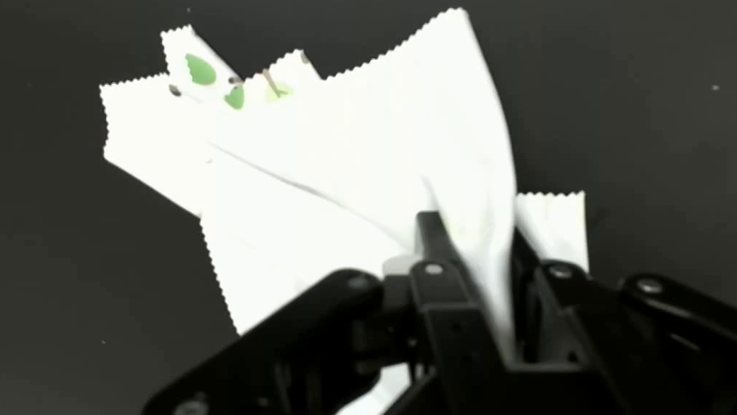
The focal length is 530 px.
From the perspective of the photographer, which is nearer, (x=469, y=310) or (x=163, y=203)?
(x=469, y=310)

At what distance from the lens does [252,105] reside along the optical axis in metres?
0.197

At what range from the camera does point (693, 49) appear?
0.540 feet

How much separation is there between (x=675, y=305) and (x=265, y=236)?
5.44 inches

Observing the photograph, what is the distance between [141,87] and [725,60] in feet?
0.672

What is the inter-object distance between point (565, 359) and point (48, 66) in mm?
221

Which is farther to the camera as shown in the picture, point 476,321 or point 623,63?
point 623,63

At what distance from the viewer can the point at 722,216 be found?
0.172 metres

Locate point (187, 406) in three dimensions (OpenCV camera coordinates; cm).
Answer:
(-2.8, 3.1, 8.5)

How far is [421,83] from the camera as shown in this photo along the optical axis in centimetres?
18.0

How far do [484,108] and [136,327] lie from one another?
0.171 meters

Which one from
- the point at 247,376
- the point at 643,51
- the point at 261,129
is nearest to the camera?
the point at 247,376

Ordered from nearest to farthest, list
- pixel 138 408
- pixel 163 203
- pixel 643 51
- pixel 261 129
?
1. pixel 643 51
2. pixel 261 129
3. pixel 163 203
4. pixel 138 408

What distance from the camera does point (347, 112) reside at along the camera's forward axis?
188 millimetres

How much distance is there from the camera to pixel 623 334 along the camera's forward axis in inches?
3.84

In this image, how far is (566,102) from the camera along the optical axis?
0.176 m

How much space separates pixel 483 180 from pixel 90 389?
19.9 cm

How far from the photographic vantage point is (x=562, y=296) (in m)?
0.117

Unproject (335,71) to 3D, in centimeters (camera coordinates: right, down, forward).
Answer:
(-1.2, -4.9, 19.1)

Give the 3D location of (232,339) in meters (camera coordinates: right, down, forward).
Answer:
(-0.056, 0.055, 0.222)

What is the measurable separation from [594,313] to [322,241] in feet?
0.367

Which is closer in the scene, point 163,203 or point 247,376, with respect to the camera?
point 247,376

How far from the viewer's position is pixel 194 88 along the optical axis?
0.201m
